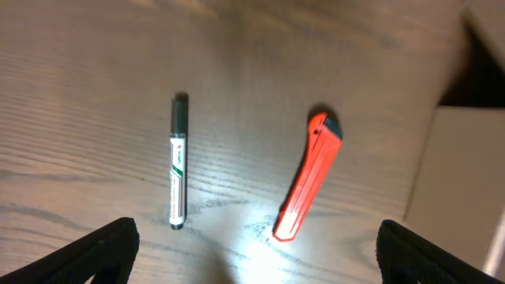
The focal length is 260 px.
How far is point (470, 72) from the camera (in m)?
0.26
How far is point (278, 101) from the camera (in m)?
0.26
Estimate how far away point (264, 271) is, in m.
0.30
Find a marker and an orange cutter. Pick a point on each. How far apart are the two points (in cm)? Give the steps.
Marker: pixel (179, 102), depth ≈ 24.9 cm
Orange cutter: pixel (325, 132), depth ≈ 25.2 cm
Offset across the image ≈ 14.6 cm
Depth offset = 25.2 - 24.9 = 0.3 cm
Total distance = sqrt(offset across the image^2 + depth offset^2) = sqrt(14.6^2 + 0.3^2) = 14.6 cm
